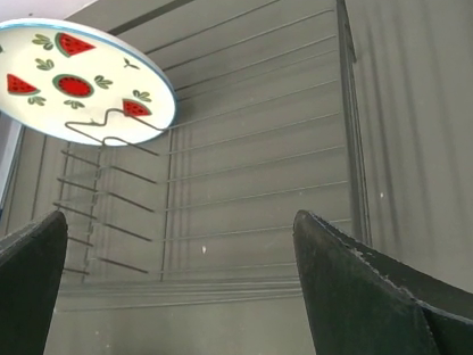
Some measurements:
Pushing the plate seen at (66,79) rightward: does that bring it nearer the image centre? yes
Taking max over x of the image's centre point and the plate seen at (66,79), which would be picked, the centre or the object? the centre
